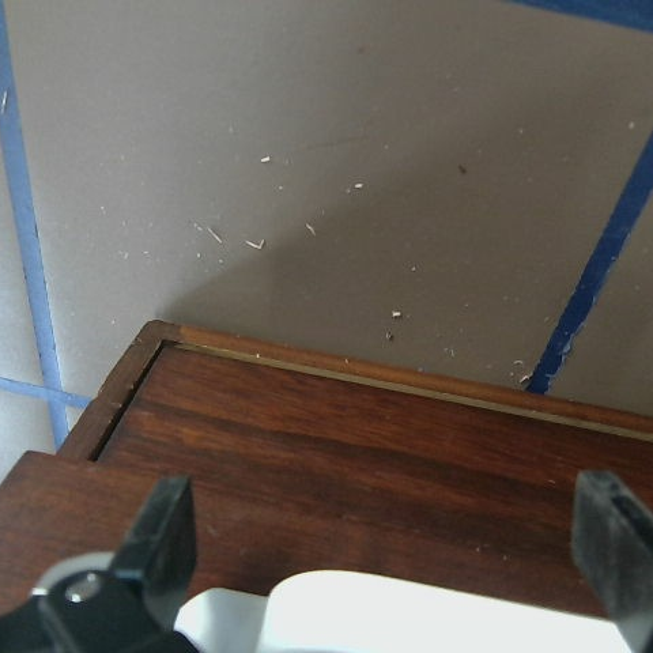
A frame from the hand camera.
To line the tool tip up with the handle at (423, 612), do you move up or down in the image?
A: down
B: up
A
